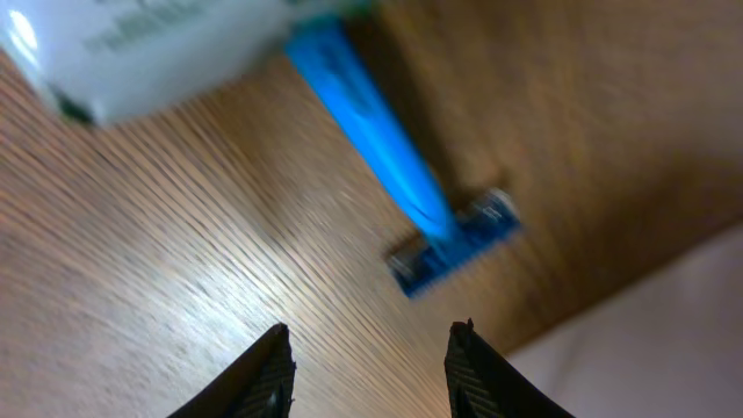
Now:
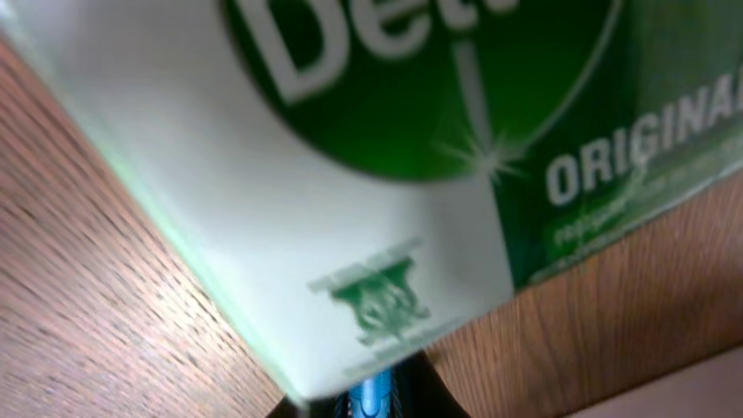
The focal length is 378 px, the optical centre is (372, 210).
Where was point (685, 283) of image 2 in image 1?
[656, 169]
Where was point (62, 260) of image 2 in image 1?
[70, 199]
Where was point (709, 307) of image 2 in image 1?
[687, 192]
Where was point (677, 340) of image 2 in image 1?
[663, 232]
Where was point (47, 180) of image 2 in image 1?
[42, 123]
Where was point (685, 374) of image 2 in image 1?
[678, 266]
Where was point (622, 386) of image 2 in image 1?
[619, 286]
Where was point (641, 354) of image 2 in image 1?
[630, 250]
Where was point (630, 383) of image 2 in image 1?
[627, 282]
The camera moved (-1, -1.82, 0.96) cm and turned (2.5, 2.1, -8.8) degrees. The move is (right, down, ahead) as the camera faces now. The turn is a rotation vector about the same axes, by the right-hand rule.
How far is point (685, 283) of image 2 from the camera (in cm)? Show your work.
Match in image 1: (656, 169)
Lens distortion: small
With the camera's turn undone = (656, 169) rotated by (-2.5, -2.1, 8.8) degrees = (636, 228)
Shift in y = 228 − 283 = -55 px
Pixels from centre = 228 − 210 = 18 px
Depth = (focal length × move down − pixels from centre × move ahead) / shift = (378 × (-1.82) − 18 × 0.96) / (-55) = (-687.96 − 17.28) / (-55) = -705.24 / (-55) = 12.8 cm
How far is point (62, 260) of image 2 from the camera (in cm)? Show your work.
Match in image 1: (70, 199)
Lens distortion: small
With the camera's turn undone = (70, 199) rotated by (-2.5, -2.1, 8.8) degrees = (52, 167)
Shift in y = 167 − 260 = -93 px
Pixels from centre = 167 − 210 = -43 px
Depth = (focal length × move down − pixels from centre × move ahead) / shift = (378 × (-1.82) − (-43) × 0.96) / (-93) = (-687.96 − (-41.28)) / (-93) = -646.68 / (-93) = 7.0 cm
